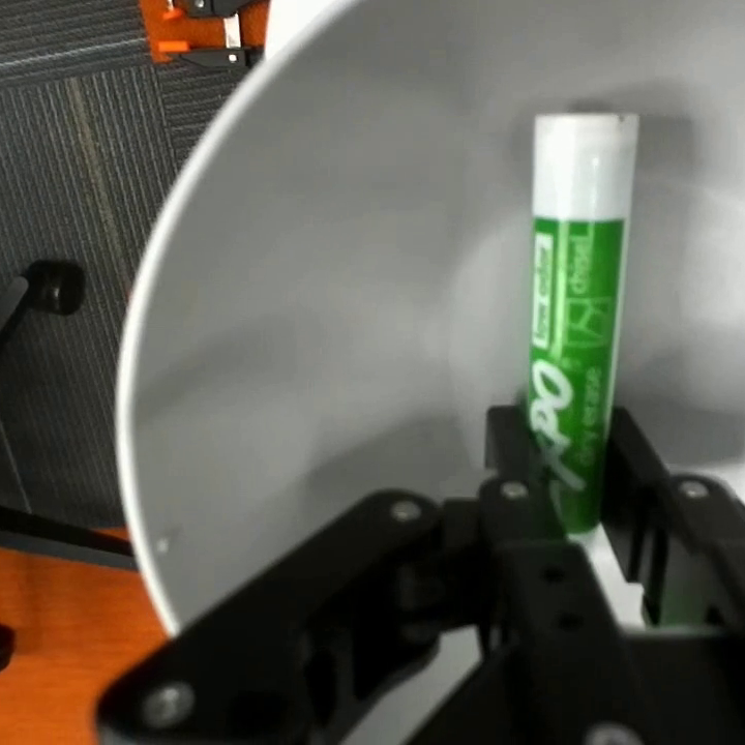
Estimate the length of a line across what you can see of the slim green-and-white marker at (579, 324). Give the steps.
Real size ~ 1.6 cm
Edge pixels: (531, 322), (616, 326)
Size in pixels = sqrt((616 - 531)**2 + (326 - 322)**2) = 85 px
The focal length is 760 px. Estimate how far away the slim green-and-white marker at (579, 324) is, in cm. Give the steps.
Distance = focal length * real size / size in pixels = 760 * 1.6 / 85 = 14.3 cm
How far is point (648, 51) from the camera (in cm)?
13.0
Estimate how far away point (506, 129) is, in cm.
14.1
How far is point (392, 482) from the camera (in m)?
0.168
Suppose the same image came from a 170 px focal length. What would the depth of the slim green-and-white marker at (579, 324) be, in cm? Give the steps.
Distance = focal length * real size / size in pixels = 170 * 1.6 / 85 = 3.2 cm
